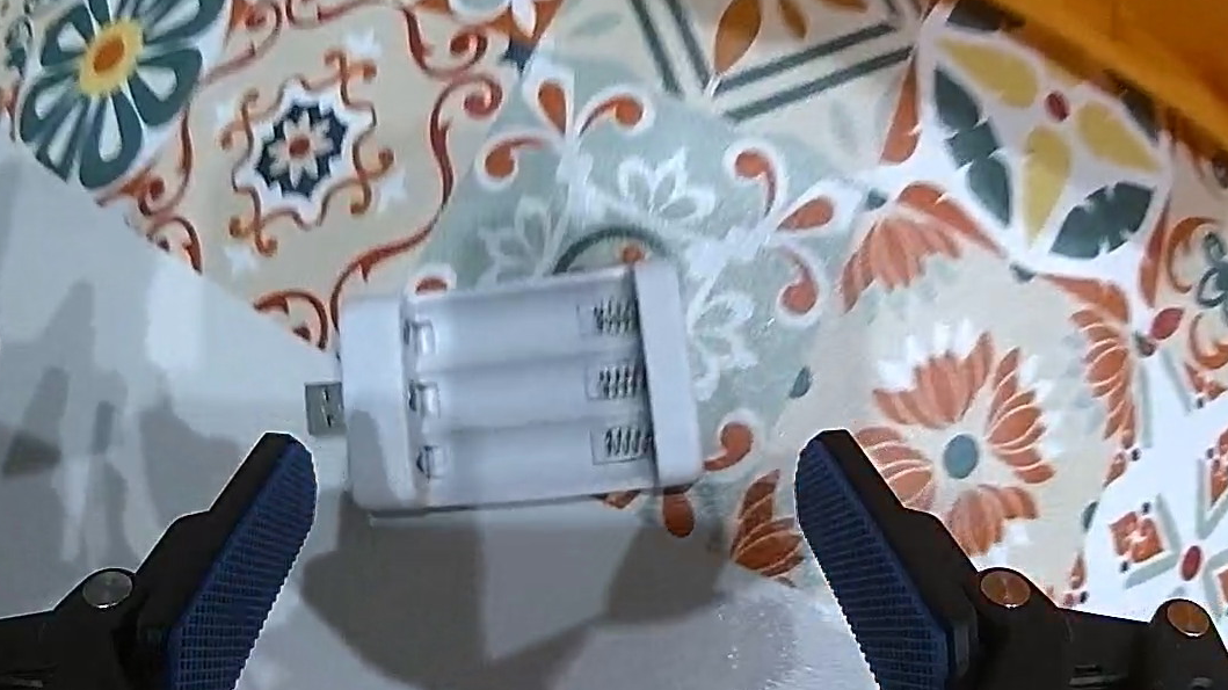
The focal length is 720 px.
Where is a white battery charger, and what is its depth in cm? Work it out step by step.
Pixel: (528, 387)
Edges: (339, 417), (690, 371)
Size in pixels = √((690 - 339)² + (417 - 371)²) = 354 px
Actual size ≈ 7.4 cm
Depth = focal length × actual size / size in pixels = 720 × 7.4 / 354 = 15.1 cm
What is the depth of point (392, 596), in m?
0.151
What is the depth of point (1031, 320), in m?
0.147
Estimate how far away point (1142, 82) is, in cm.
14.2
